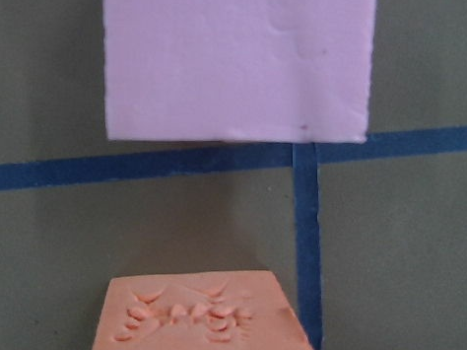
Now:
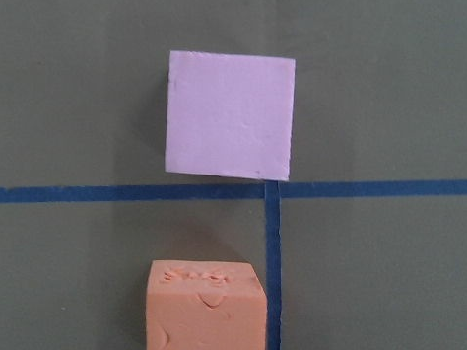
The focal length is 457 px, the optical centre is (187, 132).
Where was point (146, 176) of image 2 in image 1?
[88, 141]
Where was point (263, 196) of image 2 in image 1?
[290, 162]
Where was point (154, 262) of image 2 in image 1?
[112, 283]
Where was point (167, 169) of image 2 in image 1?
[113, 133]
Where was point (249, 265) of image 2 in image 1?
[271, 275]
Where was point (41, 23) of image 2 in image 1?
out of view
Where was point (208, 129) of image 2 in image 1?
[195, 43]
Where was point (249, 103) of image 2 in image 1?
out of view
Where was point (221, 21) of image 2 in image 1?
out of view
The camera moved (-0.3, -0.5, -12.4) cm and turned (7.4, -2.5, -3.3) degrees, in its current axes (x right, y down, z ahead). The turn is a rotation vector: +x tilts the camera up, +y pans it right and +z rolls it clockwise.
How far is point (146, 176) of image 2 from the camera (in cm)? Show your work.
Match in image 1: (88, 141)
Lens distortion: small
Corrected for the turn = (88, 141) rotated by (-7.4, 2.5, 3.3) degrees = (106, 195)
Parallax in x = 106 - 146 = -40 px
Pixels from centre = 106 - 187 = -81 px
Depth = (focal length × move right - pixels from centre × move ahead) / parallax = (457 × (-0.3) - (-81) × (-12.4)) / (-40) = (-137.1 - 1004.4) / (-40) = -1141.5 / (-40) = 28.5 cm
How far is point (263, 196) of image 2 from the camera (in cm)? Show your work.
Match in image 1: (290, 162)
Lens distortion: small
Corrected for the turn = (290, 162) rotated by (-7.4, 2.5, 3.3) degrees = (310, 229)
Parallax in x = 310 - 263 = 47 px
Pixels from centre = 310 - 187 = 123 px
Depth = (focal length × move right - pixels from centre × move ahead) / parallax = (457 × (-0.3) - 123 × (-12.4)) / 47 = (-137.1 - (-1525.2)) / 47 = 1388.1 / 47 = 29.5 cm
